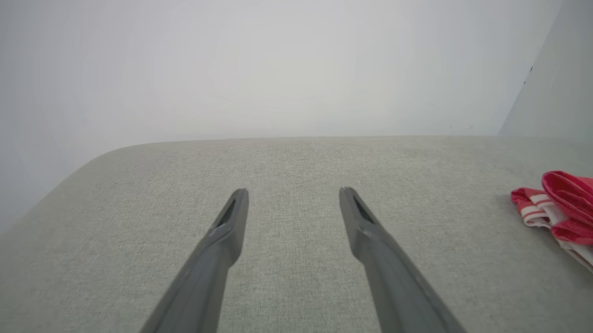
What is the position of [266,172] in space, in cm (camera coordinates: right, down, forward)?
(-4.1, 2.0, 32.9)

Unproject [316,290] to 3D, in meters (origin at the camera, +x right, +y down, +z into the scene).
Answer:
(0.017, 0.109, 0.185)

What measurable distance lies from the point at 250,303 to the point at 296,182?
15.5 cm

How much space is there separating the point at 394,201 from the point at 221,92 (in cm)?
46.0

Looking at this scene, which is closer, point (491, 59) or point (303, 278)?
point (303, 278)

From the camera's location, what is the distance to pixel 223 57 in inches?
20.18

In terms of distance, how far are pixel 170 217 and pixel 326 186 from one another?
0.187 metres

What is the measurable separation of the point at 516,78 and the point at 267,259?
0.829 metres

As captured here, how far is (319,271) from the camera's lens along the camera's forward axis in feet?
0.649

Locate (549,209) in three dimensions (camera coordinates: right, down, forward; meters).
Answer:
(0.265, 0.054, 0.225)

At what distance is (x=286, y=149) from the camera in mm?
399

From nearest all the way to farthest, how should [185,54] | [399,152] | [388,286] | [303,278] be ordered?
[388,286], [303,278], [399,152], [185,54]

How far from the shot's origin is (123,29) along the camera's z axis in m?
0.460

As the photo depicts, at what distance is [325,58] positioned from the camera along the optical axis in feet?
1.766

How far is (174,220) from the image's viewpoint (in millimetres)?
253

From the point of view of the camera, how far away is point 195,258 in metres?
0.067

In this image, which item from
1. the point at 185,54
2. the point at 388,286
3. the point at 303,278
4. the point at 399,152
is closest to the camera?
the point at 388,286

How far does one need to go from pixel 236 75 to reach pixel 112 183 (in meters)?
0.339

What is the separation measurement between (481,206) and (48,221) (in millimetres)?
524

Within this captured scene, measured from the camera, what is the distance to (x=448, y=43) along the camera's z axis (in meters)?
0.550

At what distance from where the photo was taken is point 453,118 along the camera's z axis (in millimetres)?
662

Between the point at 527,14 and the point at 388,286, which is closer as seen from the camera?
the point at 388,286

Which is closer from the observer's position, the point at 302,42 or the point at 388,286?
the point at 388,286
